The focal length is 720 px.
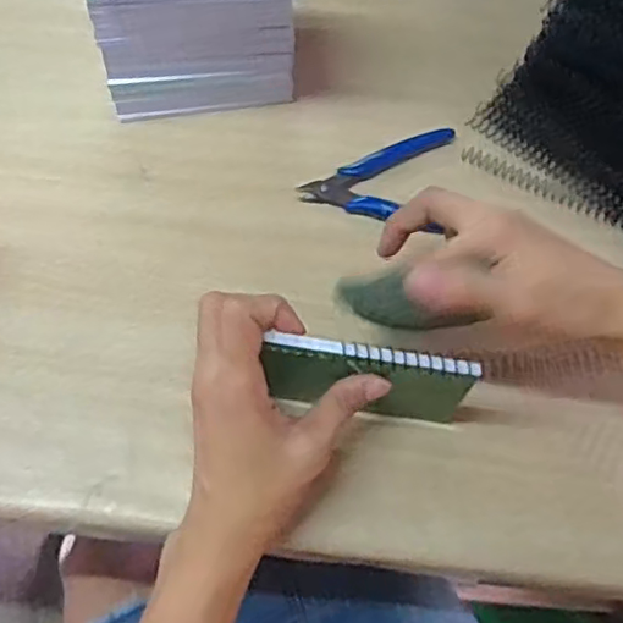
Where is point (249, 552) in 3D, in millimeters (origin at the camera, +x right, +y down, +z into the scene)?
(-30, 110, 376)

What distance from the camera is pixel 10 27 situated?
0.558 m

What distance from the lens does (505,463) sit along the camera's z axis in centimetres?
44.4

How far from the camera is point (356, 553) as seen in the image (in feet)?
1.402

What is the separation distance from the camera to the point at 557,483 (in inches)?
17.35

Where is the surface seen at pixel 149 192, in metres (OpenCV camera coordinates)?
(-0.116, -0.089, 0.506)

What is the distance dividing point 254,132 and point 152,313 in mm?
162

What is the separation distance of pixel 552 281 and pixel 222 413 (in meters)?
0.174

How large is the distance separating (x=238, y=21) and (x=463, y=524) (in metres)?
0.335

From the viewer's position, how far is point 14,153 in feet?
1.649

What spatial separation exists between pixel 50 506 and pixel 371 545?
0.582 feet

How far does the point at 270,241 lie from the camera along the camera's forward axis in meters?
0.504

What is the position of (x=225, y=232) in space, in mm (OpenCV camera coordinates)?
(-61, -60, 506)

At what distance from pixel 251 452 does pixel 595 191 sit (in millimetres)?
324

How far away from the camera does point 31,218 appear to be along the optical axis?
48.0cm

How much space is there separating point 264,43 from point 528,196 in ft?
0.714

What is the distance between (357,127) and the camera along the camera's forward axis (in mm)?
540

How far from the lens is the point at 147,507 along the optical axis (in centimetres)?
42.4
